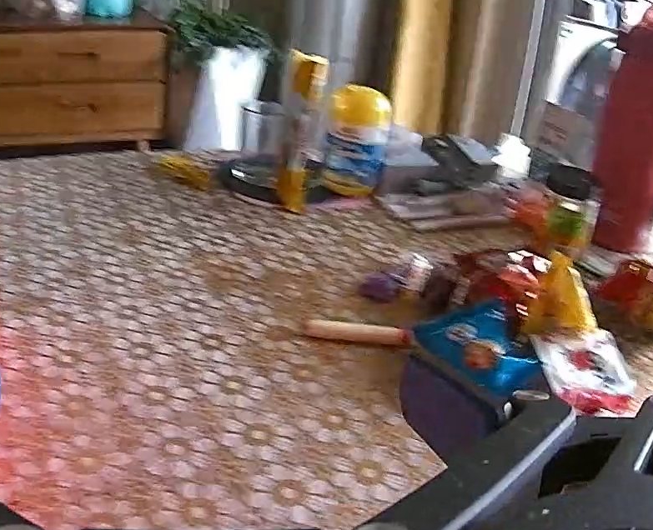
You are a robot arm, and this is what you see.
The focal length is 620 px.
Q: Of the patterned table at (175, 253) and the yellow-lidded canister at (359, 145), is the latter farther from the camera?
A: yep
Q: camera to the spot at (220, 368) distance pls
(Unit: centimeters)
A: 38.6
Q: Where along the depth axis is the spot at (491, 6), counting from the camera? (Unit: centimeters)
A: 156.6
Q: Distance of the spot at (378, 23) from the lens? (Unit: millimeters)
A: 1700
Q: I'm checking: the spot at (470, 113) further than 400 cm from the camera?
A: nope
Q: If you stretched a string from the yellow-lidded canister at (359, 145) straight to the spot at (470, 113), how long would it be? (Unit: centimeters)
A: 118.8
